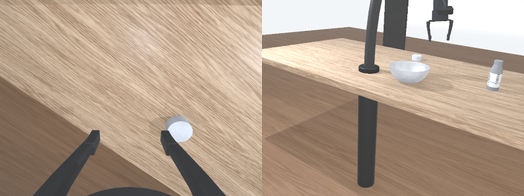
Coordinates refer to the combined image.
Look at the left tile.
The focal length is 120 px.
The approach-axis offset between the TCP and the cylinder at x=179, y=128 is 8.3 cm.
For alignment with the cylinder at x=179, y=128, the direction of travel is right.
